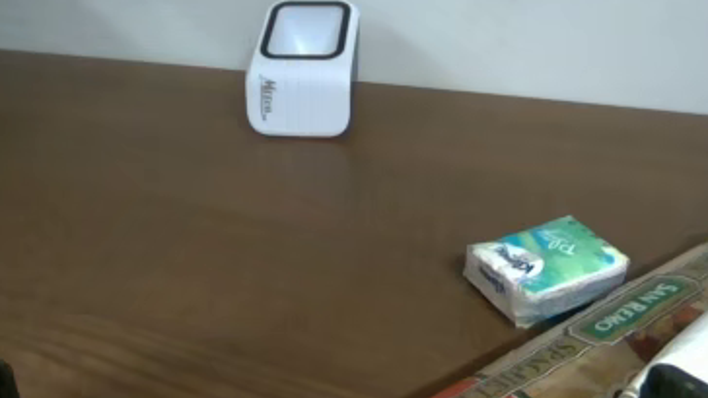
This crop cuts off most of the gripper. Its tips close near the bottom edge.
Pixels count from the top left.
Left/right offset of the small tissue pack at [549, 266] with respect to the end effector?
The horizontal offset in the image from the tool tip to the small tissue pack at [549, 266] is 12.0 cm right.
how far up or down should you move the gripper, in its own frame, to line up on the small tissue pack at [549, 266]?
The TCP, moving up or down in the end effector's frame to center on the small tissue pack at [549, 266], needs to go 12.1 cm down.
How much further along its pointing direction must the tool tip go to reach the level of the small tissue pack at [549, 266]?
The gripper's remaining advance to be level with the small tissue pack at [549, 266] is 21.7 cm.
